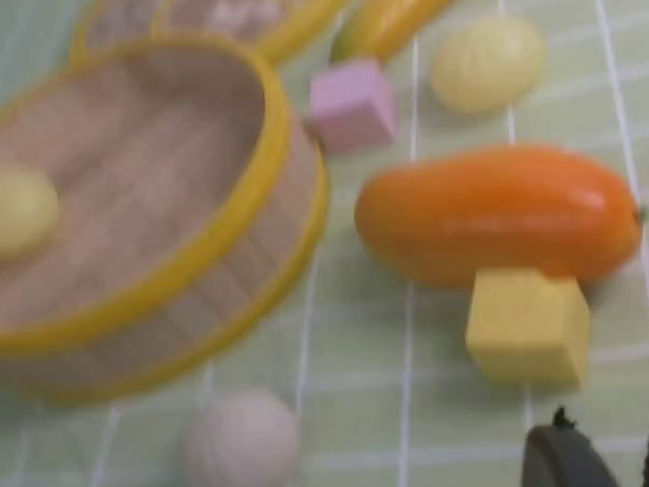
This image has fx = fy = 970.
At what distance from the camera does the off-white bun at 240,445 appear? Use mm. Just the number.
383
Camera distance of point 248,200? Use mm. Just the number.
429
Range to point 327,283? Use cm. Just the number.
46.7
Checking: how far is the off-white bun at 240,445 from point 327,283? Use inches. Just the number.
4.3
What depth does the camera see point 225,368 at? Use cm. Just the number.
45.9
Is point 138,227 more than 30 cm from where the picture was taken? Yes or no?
yes
